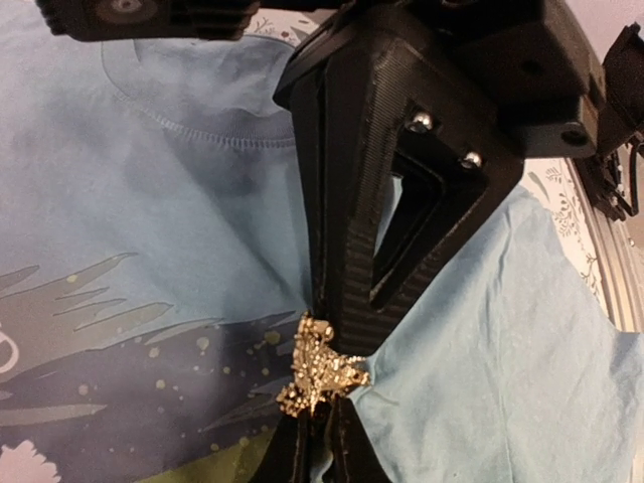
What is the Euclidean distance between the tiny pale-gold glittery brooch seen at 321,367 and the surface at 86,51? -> Roughly 7.9 in
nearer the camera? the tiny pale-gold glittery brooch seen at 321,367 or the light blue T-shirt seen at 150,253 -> The tiny pale-gold glittery brooch
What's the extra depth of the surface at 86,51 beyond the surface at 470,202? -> Roughly 2.0 in
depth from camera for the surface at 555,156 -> Roughly 3.3 in
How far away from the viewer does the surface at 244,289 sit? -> Roughly 4.6 in
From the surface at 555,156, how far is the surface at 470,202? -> Roughly 1.3 in
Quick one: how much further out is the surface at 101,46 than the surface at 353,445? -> Roughly 3.2 in
